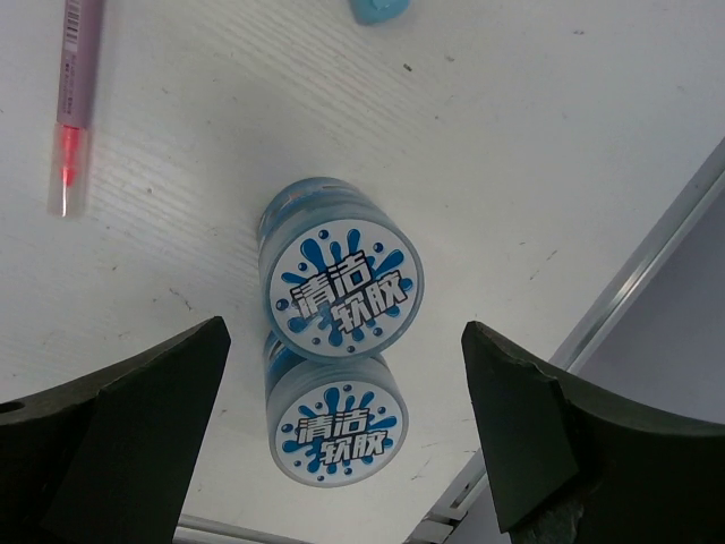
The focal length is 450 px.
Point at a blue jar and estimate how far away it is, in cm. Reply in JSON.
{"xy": [341, 272], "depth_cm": 16.8}
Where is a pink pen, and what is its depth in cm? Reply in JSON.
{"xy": [59, 204], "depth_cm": 19.8}
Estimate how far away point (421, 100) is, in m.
0.216
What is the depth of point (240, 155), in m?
0.208
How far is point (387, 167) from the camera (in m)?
0.226
